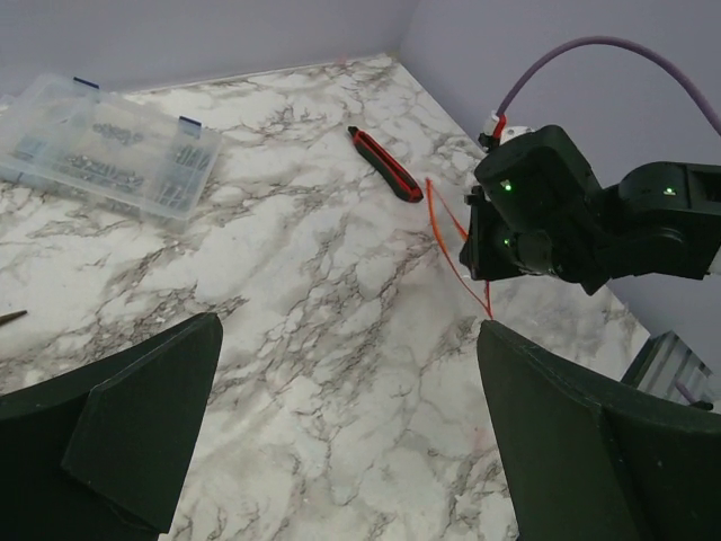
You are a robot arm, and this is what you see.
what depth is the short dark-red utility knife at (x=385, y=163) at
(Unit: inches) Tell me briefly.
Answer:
I'd say 26.4 inches.
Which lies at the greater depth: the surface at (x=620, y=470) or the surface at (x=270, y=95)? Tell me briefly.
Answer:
Probably the surface at (x=270, y=95).
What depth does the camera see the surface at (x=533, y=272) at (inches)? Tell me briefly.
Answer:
17.1 inches or so.
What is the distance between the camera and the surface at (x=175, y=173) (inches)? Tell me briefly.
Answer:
Looks like 19.4 inches.
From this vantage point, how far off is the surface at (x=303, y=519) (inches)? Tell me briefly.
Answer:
15.6 inches from the camera.
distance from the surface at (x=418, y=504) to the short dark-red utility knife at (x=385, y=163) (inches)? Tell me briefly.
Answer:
Close to 18.2 inches.
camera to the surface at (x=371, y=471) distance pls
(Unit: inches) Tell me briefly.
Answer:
It's 17.4 inches away.
